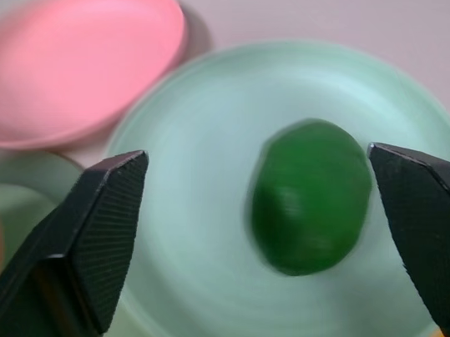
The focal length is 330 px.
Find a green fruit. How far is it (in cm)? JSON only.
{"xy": [312, 185], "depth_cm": 13.4}
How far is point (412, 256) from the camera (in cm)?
8.0
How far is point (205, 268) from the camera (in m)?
0.166
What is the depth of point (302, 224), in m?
0.130
